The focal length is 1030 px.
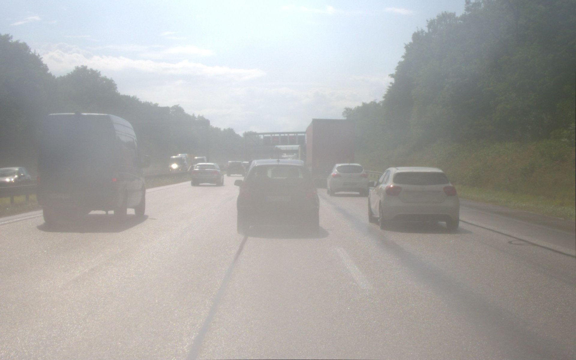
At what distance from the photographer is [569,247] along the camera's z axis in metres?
18.7

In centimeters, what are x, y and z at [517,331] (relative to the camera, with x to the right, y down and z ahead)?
(215, 142, 953)

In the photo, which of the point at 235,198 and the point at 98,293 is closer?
the point at 98,293

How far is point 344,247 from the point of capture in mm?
18149

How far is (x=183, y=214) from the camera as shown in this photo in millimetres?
28300

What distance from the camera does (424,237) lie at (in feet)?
67.8

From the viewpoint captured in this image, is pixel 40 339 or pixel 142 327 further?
pixel 142 327

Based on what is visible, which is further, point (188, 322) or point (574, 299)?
point (574, 299)

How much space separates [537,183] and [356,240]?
95.5 ft

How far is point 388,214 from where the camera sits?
77.7 ft

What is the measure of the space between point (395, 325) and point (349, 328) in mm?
648

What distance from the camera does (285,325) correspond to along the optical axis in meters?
9.67

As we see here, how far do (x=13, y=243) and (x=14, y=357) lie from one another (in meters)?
11.0

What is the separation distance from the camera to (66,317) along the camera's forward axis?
33.3 feet

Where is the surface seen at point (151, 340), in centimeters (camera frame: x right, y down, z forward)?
(-114, 137, 867)

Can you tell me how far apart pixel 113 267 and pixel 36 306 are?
159 inches

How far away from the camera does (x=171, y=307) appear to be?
35.9 ft

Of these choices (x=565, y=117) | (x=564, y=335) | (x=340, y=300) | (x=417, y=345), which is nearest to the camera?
(x=417, y=345)

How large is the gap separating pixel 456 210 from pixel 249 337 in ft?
45.5

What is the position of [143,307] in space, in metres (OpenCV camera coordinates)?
(-1.49, 1.36, 10.71)

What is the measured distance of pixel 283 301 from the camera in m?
11.1

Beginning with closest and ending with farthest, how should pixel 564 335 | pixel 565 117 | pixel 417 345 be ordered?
pixel 417 345 → pixel 564 335 → pixel 565 117

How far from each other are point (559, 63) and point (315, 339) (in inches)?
2042
